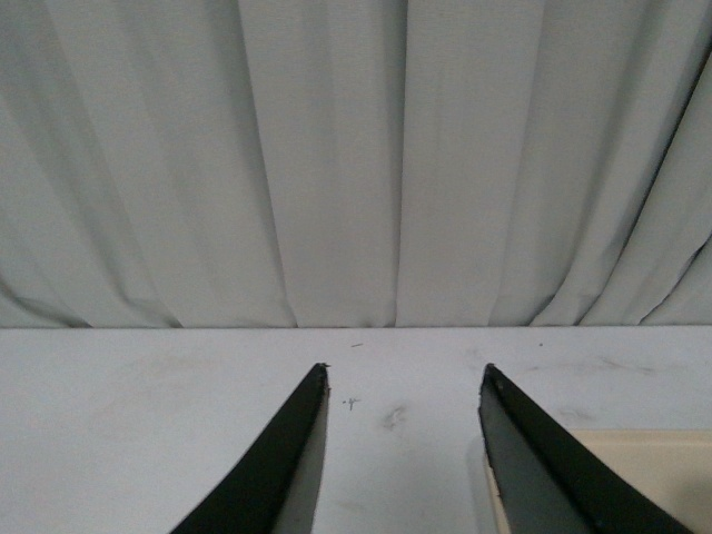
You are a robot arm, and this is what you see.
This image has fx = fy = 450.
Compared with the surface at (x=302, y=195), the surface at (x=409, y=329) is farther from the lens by 14 cm.
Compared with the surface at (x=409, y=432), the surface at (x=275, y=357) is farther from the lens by 9 cm.
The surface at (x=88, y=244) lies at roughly 44 cm from the camera.
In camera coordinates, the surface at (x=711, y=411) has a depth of 42 cm.
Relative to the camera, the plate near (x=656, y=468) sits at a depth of 37 cm.
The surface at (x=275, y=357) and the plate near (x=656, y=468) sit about 38 cm from each other.
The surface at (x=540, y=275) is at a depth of 47 cm.
